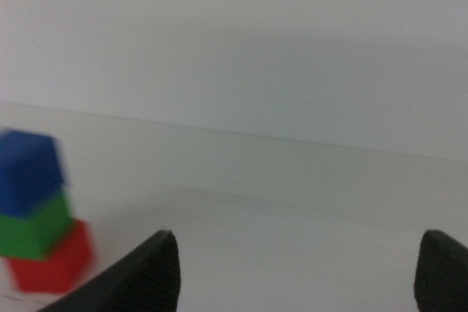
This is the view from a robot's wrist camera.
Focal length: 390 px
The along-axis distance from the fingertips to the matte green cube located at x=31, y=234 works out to 184 mm.
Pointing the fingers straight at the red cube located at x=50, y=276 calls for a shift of 213 mm to the left and 156 mm down.
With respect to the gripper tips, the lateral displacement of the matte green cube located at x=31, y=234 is 213 mm to the left.
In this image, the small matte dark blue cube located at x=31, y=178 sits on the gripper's left.
